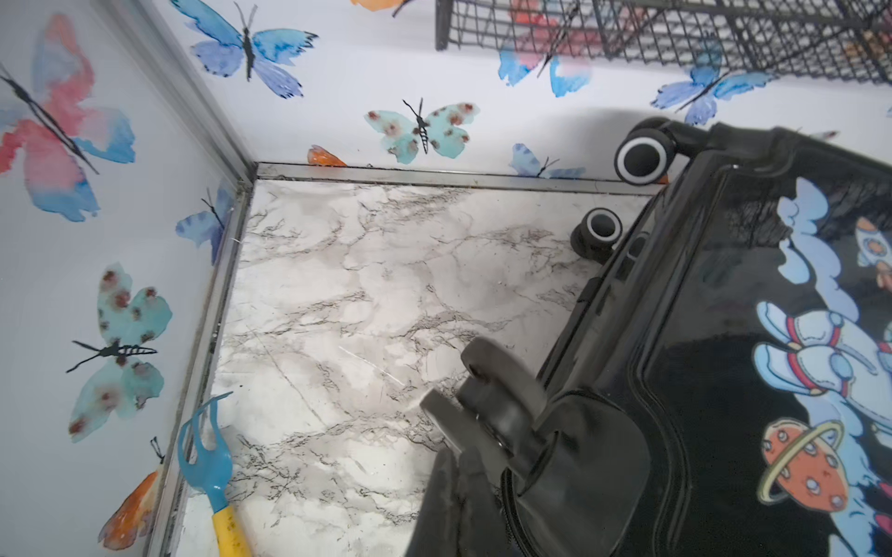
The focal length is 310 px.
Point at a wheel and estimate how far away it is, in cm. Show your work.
Position in the image: (646, 153)
Opposite edges: (621, 144), (666, 169)
Apparent span = √((666 - 621)² + (169 - 144)²) = 51 px
Actual span ≈ 5.0 cm
Depth = focal length · actual span / apparent span = 310 · 5.0 / 51 = 30.4 cm
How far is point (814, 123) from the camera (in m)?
0.445
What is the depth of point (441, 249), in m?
0.440
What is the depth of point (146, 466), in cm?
32.8
